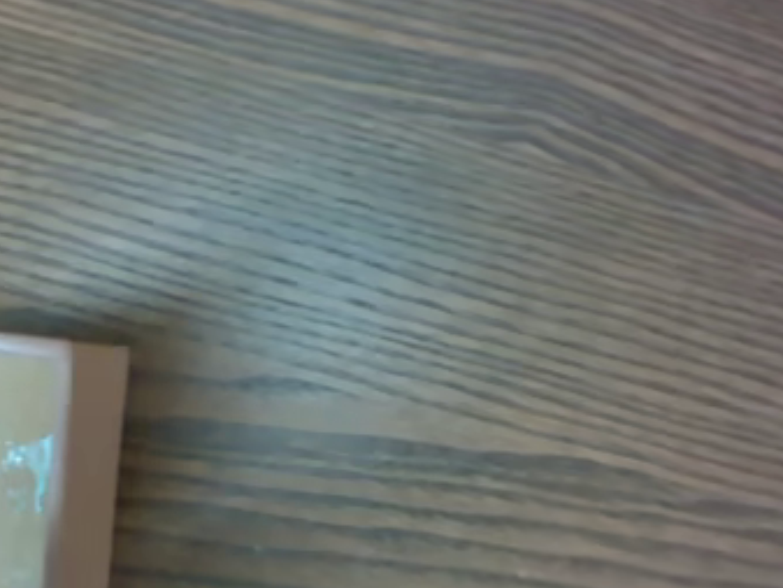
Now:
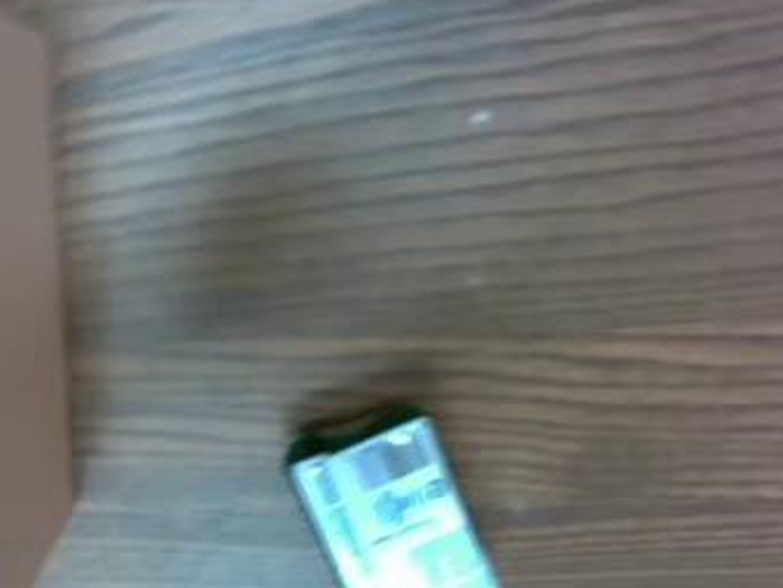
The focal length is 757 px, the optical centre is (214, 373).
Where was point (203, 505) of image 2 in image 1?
out of view
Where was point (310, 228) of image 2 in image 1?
out of view
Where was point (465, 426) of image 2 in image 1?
out of view
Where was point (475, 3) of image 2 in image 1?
[665, 492]
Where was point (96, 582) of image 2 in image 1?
out of view
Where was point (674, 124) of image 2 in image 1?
out of view
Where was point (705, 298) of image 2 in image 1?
out of view
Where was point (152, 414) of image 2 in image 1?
out of view
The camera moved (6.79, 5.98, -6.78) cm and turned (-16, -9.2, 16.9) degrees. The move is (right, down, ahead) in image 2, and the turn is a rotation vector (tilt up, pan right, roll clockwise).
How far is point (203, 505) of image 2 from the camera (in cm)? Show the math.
Same point in image 1: out of view, so can't triangulate
Depth by eye ~ 31.8 cm
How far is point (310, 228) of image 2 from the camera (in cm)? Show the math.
Same point in image 1: out of view, so can't triangulate
Depth by eye ~ 28.0 cm
